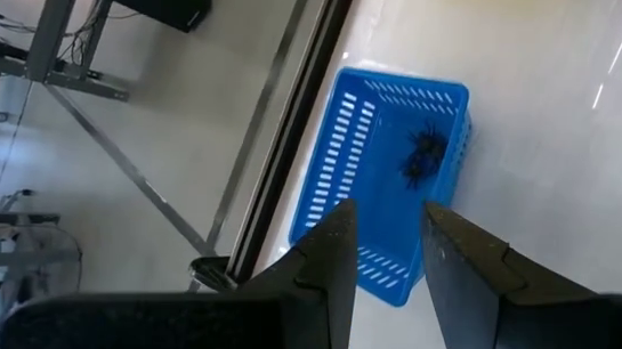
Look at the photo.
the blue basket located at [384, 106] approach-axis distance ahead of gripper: 22.9 centimetres
